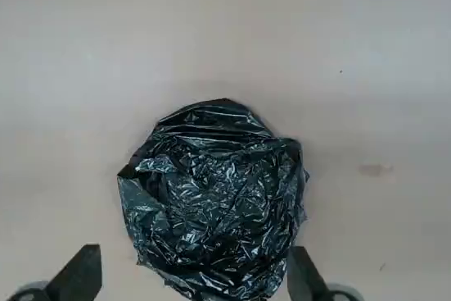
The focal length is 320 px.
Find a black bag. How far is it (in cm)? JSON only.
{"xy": [213, 186], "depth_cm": 57.7}
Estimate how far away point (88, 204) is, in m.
0.604
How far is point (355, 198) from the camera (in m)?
0.605
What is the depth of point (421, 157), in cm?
59.1
